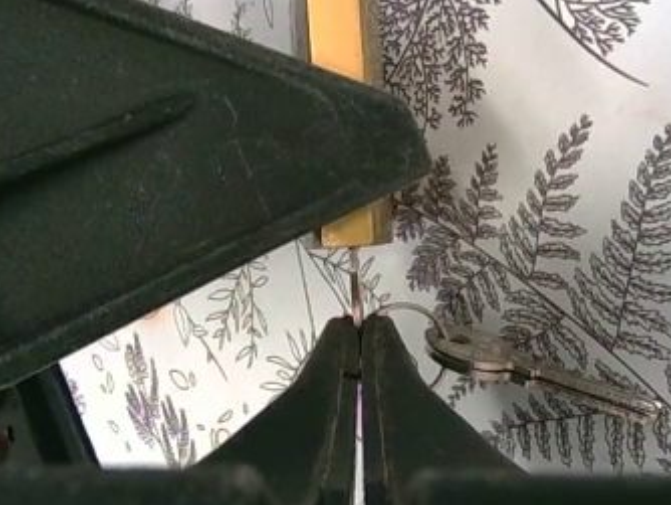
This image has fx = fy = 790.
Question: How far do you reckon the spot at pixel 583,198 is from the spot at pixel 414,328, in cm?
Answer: around 5.0 cm

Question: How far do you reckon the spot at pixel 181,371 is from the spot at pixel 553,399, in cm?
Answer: around 11.9 cm

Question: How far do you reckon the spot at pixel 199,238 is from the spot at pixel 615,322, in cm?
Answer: around 8.2 cm

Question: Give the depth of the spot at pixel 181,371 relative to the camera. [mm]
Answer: around 236 mm

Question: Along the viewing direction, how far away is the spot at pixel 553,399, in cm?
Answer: around 15.8 cm

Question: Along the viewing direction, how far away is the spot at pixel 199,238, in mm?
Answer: around 112 mm

